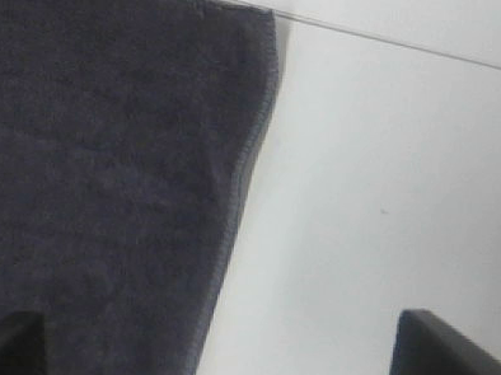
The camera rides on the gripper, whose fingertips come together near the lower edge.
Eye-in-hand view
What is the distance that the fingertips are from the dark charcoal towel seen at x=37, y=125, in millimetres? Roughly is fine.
258

